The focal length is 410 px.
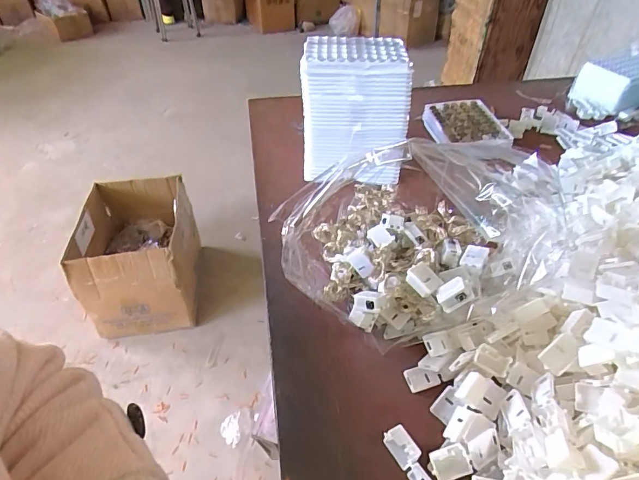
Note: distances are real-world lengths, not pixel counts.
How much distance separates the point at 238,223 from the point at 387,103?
4.003ft

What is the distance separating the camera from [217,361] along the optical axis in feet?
3.86

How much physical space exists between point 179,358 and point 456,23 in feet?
4.54

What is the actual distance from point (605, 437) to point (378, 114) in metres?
0.39

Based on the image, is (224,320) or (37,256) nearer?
(224,320)

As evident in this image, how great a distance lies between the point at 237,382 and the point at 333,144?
820 mm

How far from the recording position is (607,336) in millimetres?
291

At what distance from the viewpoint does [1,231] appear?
158.1 centimetres

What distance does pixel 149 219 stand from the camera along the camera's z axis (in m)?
1.37

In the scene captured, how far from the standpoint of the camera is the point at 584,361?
0.978 ft

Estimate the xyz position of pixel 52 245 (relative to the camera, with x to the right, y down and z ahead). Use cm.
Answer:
(-101.9, 2.2, 158.3)

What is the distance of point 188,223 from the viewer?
1235mm

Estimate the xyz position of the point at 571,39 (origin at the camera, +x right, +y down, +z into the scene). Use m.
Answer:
(0.690, -0.548, 1.135)

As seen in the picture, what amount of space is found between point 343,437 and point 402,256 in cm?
16.0

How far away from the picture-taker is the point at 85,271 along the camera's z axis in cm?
105.6

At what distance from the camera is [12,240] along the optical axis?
1.58m

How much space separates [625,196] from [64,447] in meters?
0.54

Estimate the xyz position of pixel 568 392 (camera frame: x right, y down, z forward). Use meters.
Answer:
(0.190, 0.116, 0.316)

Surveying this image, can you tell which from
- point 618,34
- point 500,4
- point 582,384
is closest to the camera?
point 582,384

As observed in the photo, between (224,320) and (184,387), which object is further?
(224,320)

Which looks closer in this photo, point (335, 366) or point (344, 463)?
point (344, 463)

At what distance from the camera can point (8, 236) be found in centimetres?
158.1

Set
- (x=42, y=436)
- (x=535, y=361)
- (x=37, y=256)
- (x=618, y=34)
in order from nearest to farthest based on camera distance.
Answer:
(x=42, y=436), (x=535, y=361), (x=618, y=34), (x=37, y=256)
